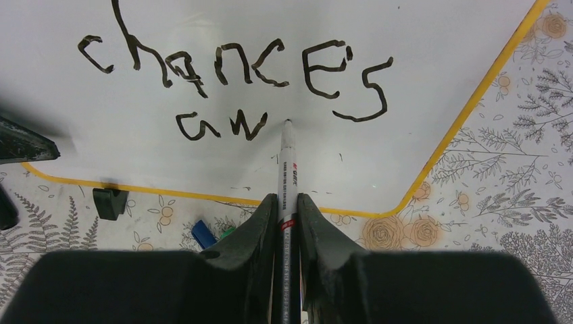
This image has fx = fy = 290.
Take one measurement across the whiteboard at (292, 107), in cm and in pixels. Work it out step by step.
Real size ≈ 27.5 cm
Edge pixels: (17, 107), (463, 107)
Apparent size = 463 - 17 = 446 px
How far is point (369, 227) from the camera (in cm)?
27.1
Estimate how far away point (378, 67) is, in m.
0.158
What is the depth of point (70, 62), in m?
0.160
